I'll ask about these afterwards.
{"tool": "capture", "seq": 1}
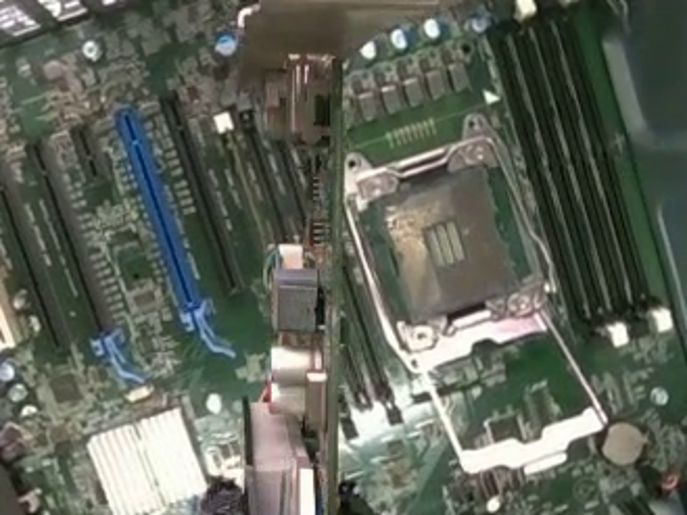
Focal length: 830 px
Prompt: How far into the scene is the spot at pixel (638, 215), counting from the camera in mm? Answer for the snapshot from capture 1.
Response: 385

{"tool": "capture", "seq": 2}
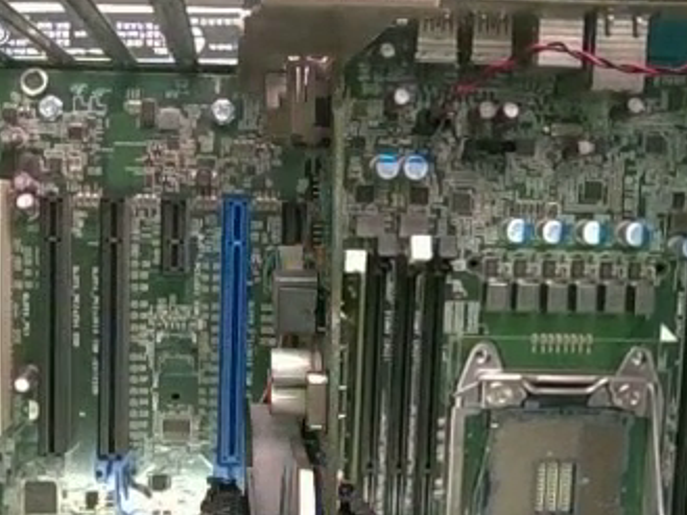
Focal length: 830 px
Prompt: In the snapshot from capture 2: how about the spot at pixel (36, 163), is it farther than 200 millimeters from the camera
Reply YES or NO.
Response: YES.

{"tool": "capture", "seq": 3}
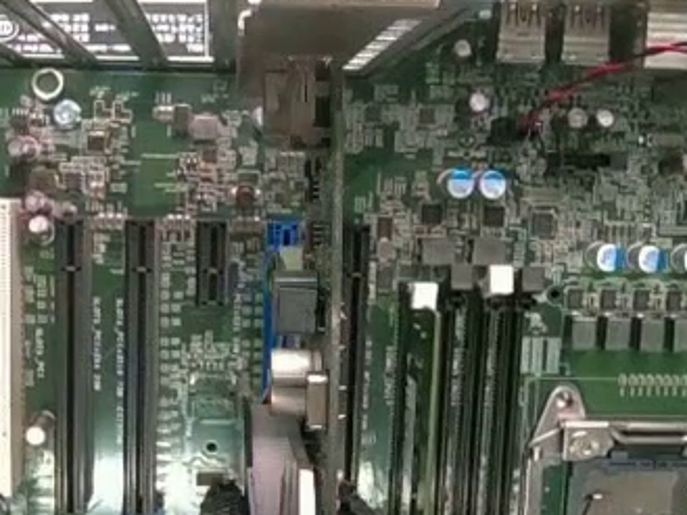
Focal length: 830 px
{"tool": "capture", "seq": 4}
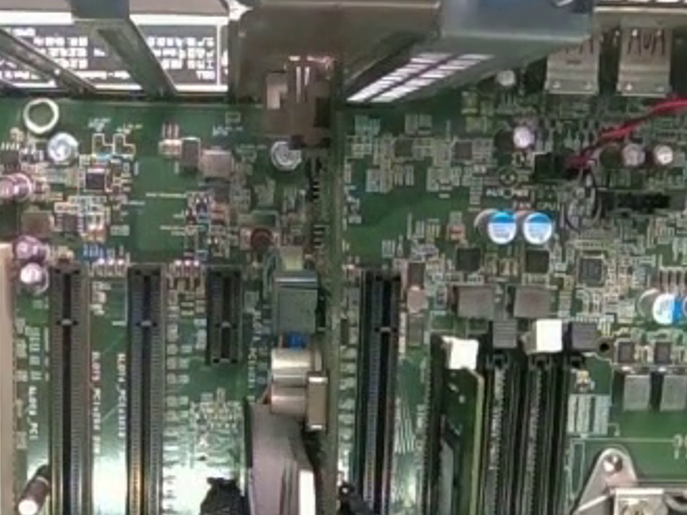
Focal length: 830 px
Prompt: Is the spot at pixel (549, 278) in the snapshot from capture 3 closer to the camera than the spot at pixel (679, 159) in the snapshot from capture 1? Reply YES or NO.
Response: YES.

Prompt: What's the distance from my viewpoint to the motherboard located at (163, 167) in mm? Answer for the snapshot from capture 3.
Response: 237

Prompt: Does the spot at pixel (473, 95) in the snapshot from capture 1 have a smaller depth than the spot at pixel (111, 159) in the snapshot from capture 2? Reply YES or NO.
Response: NO.

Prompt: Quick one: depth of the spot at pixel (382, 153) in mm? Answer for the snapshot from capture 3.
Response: 245

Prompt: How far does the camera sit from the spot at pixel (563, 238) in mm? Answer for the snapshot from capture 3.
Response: 255

